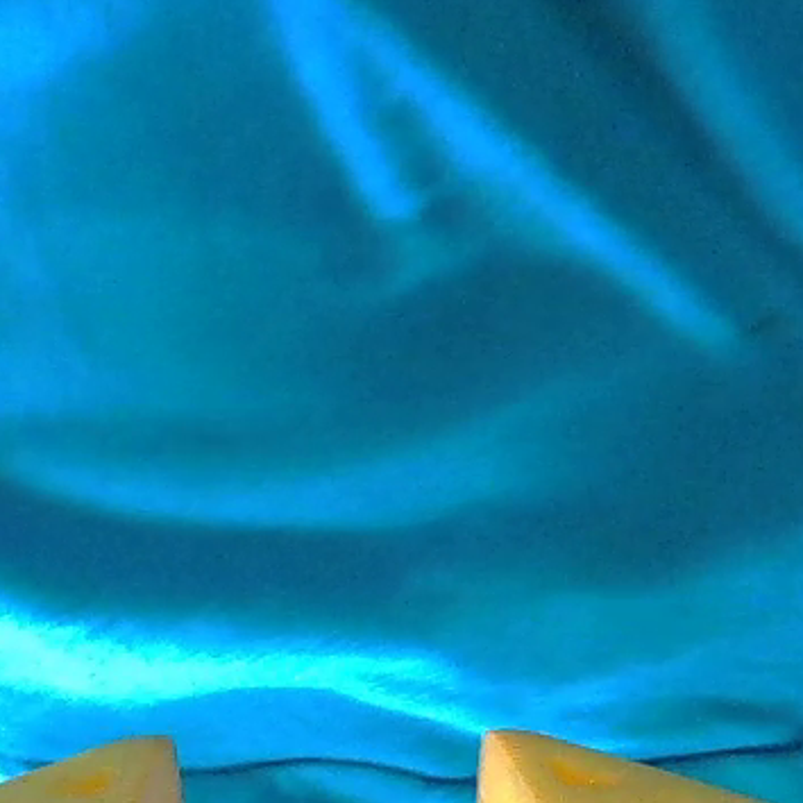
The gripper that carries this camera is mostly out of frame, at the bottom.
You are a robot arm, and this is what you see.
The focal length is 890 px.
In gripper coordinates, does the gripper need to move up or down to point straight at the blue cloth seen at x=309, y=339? up
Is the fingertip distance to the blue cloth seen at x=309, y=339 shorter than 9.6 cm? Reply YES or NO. YES
